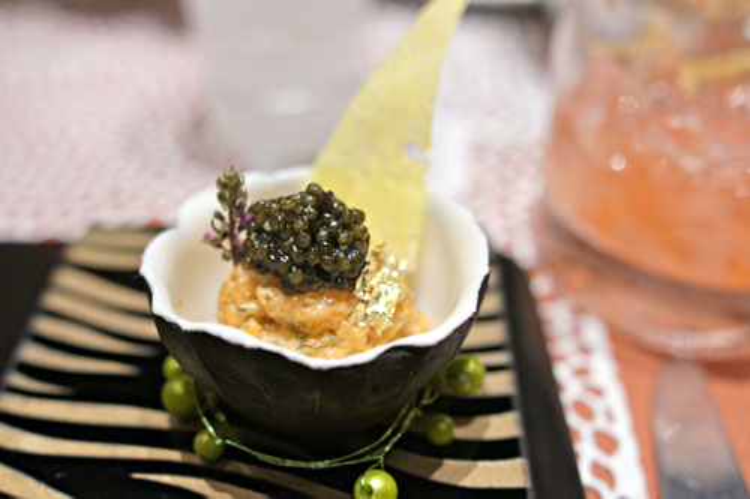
The range from the camera to the microgreen garnish at pixel (x=230, y=218) is 7.4 inches.
The distance from the surface at (x=390, y=294) to the green bead at pixel (x=375, y=486) is 1.5 inches.
Comparing the surface at (x=8, y=288) and the green bead at pixel (x=375, y=486), the more distant object is the surface at (x=8, y=288).
